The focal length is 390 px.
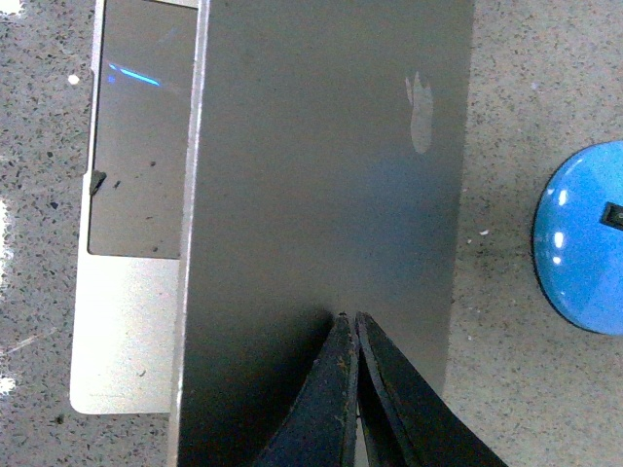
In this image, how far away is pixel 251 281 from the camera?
8.1 centimetres

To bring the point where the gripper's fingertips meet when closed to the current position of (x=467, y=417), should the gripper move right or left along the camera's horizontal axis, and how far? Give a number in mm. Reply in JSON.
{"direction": "right", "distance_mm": 98}

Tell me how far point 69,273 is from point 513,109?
0.293m

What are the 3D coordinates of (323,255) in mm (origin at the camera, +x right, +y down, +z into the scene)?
(3, 4, 99)

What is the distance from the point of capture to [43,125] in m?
0.197

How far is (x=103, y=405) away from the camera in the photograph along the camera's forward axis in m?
0.203

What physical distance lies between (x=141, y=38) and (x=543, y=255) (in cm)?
28.2

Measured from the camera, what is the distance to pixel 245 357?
8.1 centimetres

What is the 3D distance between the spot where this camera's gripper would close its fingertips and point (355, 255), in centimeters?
2.1

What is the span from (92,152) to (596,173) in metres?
0.314

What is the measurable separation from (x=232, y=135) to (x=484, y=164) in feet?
0.750

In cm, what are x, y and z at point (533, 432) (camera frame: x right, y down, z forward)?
(15.9, 13.9, 27.5)

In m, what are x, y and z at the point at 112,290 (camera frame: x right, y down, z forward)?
(-0.106, 0.028, 0.204)

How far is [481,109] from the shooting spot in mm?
258

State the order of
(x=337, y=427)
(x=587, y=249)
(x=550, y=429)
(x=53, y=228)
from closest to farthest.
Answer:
(x=337, y=427), (x=53, y=228), (x=587, y=249), (x=550, y=429)

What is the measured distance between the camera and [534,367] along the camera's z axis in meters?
0.274

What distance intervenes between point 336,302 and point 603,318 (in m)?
0.262

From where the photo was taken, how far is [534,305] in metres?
0.273

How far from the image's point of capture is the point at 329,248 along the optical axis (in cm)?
10.0

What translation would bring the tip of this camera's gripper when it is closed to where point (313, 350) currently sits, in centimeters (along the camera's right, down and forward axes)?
(-0.7, 0.6, -0.3)

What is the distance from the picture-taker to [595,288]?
0.262 m

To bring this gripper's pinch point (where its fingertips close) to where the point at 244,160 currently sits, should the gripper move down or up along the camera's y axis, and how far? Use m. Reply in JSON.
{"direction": "up", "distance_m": 0.038}

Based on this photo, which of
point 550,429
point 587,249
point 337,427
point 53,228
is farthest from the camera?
point 550,429

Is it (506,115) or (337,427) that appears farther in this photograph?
(506,115)

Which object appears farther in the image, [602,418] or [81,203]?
[602,418]

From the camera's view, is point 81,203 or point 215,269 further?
point 81,203
